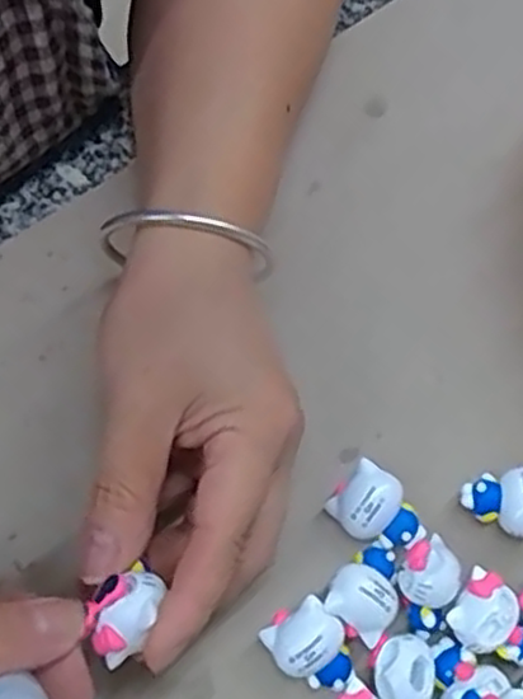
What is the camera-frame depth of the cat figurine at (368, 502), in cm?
31.2
